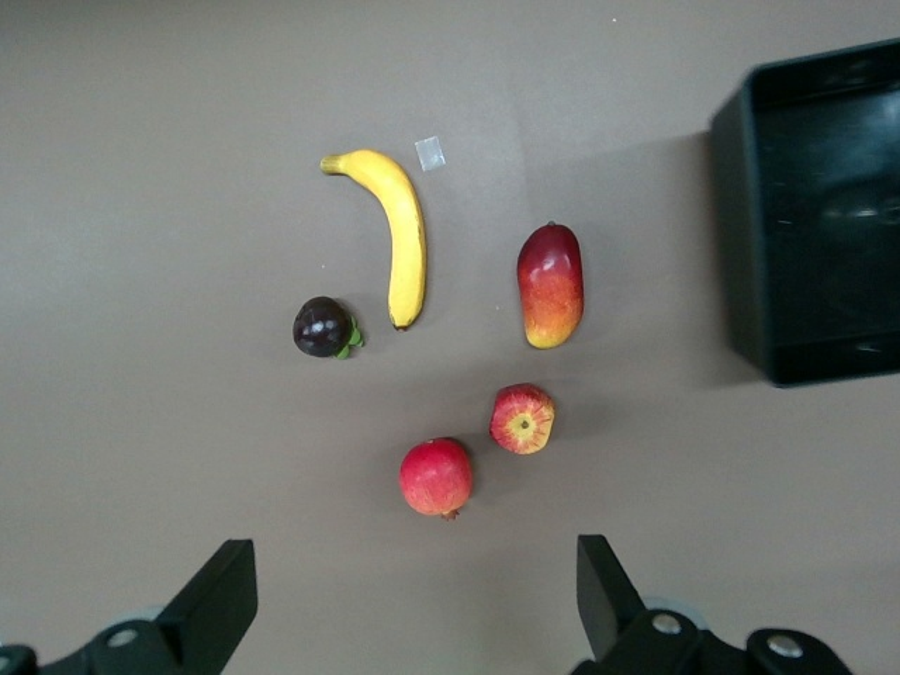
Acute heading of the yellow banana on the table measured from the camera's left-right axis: 64°
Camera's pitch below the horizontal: 79°
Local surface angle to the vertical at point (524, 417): 75°
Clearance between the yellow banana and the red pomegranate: 11.8cm
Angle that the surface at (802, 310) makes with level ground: 1°
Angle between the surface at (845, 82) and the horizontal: 81°
